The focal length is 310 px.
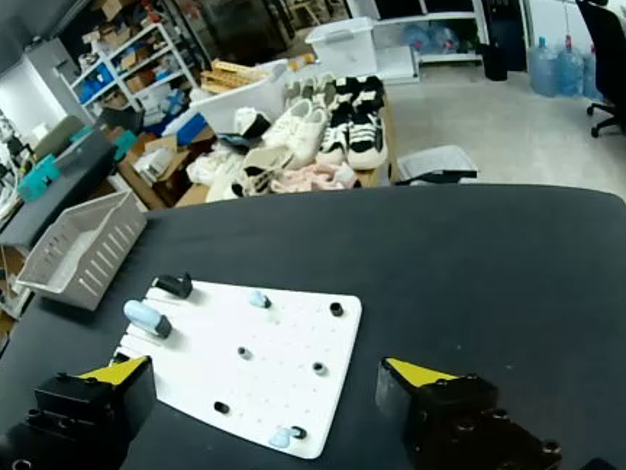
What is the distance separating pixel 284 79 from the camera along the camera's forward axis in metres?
1.177

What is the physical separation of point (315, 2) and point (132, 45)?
3.476 meters

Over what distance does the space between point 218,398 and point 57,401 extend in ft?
0.798

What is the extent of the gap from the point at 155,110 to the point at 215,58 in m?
0.980

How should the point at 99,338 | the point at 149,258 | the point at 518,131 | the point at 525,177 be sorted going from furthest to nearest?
the point at 518,131
the point at 525,177
the point at 149,258
the point at 99,338

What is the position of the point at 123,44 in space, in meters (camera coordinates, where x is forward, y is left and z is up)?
(2.650, 2.166, 2.387)

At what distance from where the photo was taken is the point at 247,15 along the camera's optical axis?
3.346 meters

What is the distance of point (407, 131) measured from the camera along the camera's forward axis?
1927mm

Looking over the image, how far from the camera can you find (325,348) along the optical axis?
26.7 cm

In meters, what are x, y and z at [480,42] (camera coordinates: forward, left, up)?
(2.108, -1.618, 1.760)

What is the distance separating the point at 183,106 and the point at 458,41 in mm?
3067

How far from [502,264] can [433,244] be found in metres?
0.081

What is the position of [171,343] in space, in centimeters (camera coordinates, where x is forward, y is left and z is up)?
(31.6, 16.4, -12.8)

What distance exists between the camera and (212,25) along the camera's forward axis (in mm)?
2901

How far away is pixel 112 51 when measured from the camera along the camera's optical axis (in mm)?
2770

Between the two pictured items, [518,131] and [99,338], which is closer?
[99,338]

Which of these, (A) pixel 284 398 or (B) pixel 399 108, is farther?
(B) pixel 399 108

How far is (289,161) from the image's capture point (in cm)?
89.5

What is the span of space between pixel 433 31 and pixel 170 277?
3.064 metres

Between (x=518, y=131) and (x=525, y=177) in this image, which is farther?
(x=518, y=131)

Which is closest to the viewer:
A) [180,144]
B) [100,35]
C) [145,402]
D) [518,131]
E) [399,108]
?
[145,402]

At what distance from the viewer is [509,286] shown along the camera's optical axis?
0.843 ft

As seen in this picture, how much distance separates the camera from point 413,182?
1.209 meters
